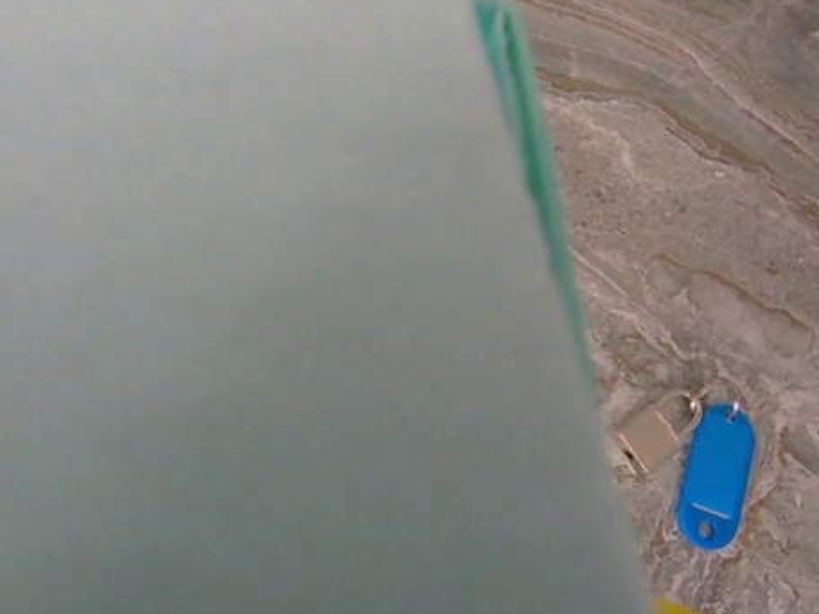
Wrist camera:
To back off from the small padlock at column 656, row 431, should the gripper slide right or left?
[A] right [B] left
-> [B]
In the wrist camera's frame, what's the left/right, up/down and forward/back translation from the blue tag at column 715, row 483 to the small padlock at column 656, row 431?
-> 0.019 m to the left, 0.017 m up and 0.003 m forward
